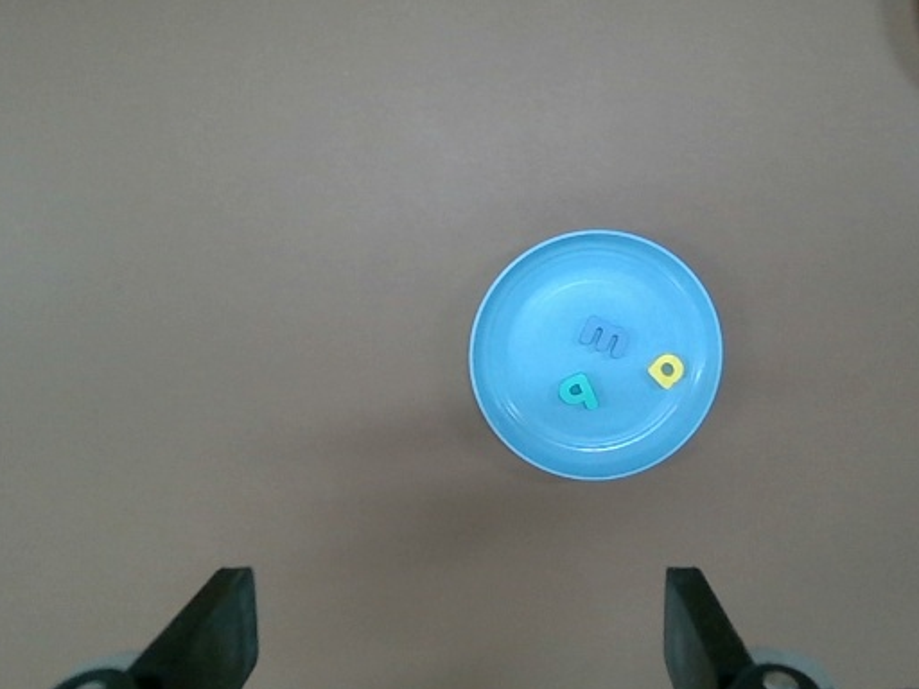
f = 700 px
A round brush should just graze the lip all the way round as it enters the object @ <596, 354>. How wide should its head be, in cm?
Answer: 18
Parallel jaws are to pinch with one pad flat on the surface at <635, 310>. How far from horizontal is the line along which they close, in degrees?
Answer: 88
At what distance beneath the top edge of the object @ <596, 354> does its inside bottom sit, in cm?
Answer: 2
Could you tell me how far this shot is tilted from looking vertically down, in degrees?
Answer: 8
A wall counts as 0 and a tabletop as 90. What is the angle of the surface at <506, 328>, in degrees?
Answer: 68
